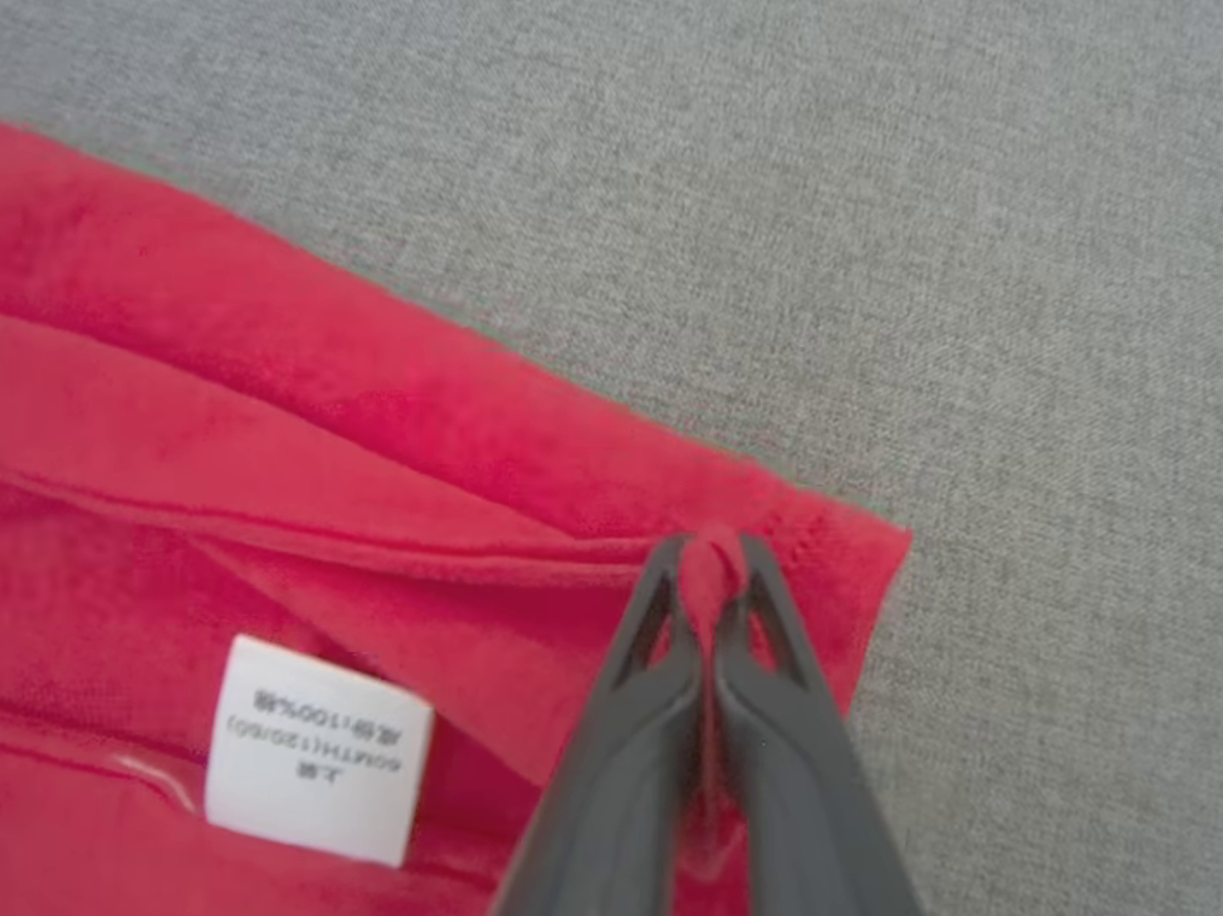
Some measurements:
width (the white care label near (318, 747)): 0.025 m
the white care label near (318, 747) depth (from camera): 0.100 m
